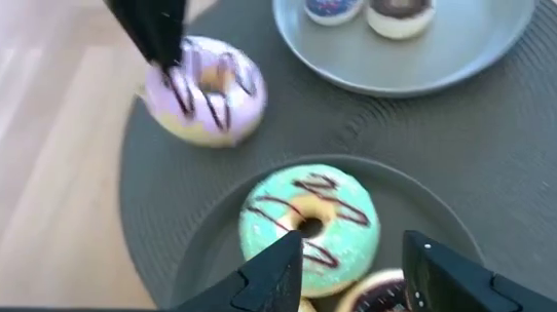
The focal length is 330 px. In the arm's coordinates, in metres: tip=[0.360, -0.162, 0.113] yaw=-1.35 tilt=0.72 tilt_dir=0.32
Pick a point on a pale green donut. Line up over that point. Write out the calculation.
Pale green donut: pixel (309, 222)
Spot straight below the gripper: (344, 275)
Gap right in the image ≈ -0.020 m
Gap up in the image ≈ 0.033 m
Image right, in the arm's axes = (cos(yaw), sin(yaw)) = (cos(-1.35), sin(-1.35)) = (0.219, -0.976)
Image up, in the arm's axes = (-sin(yaw), cos(yaw)) = (0.976, 0.219)
Move = gap right × image right + gap up × image up = -0.020 × (0.219, -0.976) + 0.033 × (0.976, 0.219) = (0.028, 0.027) m
Goal = tip + move = (0.360, -0.162) + (0.028, 0.027) = (0.388, -0.135) m
Distance to move = √(0.028² + 0.027²) = 0.039 m
Lined up before moving (within 0.02 m)? 0.039 ≥ 0.02, so no
